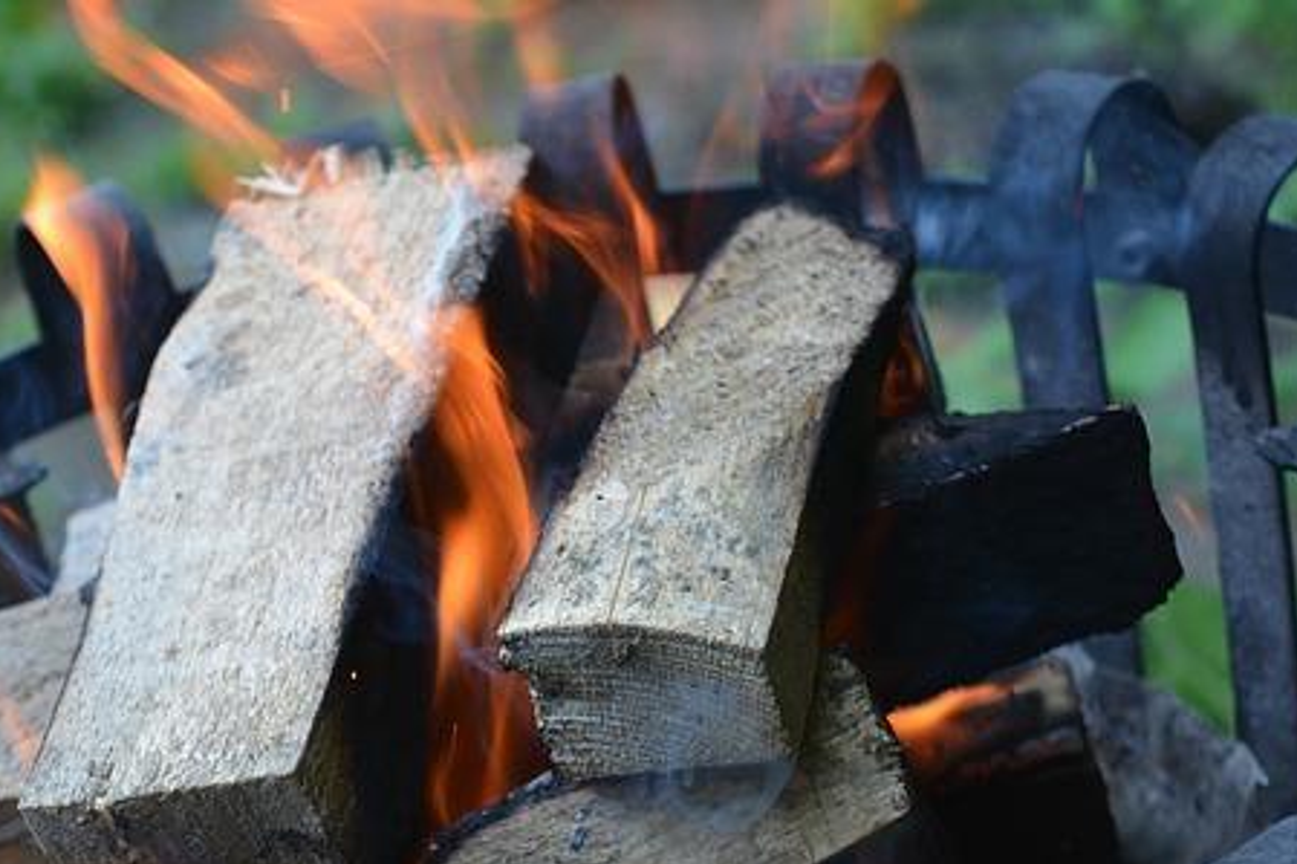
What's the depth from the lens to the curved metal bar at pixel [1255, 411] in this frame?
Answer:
1059 millimetres
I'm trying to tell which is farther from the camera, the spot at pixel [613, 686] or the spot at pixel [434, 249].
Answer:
the spot at pixel [434, 249]
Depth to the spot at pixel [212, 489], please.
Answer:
1013 millimetres
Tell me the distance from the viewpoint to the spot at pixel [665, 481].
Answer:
965 millimetres
